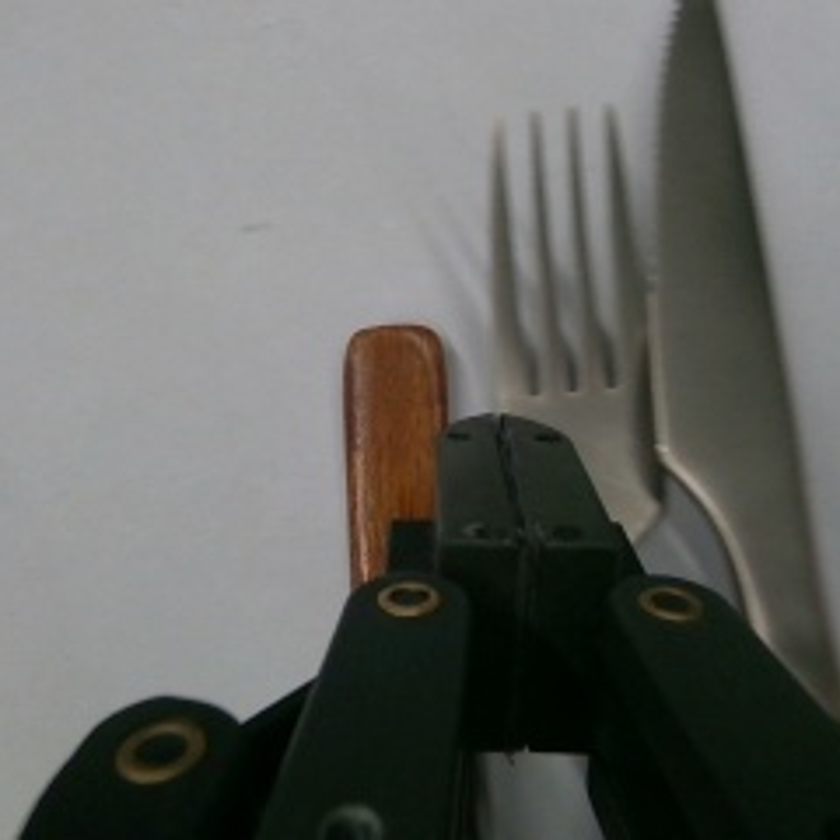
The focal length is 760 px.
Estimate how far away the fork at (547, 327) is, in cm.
11.7
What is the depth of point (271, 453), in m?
0.120
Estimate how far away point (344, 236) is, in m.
0.132
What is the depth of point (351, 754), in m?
0.051
